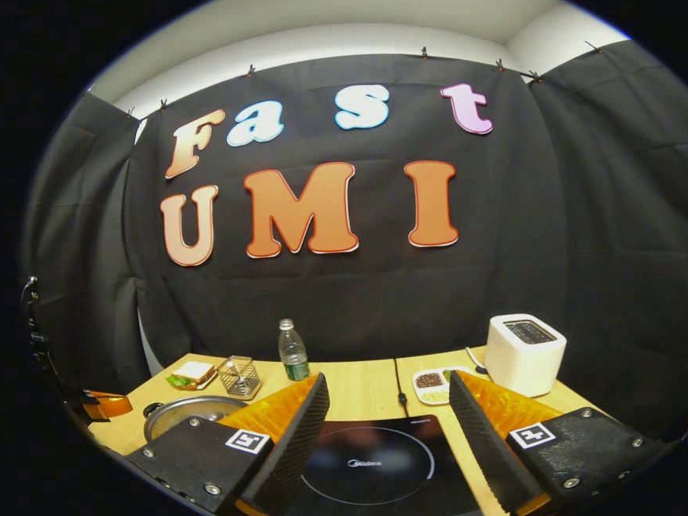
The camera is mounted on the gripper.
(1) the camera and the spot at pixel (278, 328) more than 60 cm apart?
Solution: Yes
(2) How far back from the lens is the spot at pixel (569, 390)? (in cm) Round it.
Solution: Roughly 32 cm
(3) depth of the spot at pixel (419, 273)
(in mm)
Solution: Roughly 767 mm
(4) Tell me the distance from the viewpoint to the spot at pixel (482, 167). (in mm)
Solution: Roughly 726 mm
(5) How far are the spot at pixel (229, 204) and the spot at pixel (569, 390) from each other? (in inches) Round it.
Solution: Roughly 47 in
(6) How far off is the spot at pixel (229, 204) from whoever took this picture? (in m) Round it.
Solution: Roughly 0.82 m
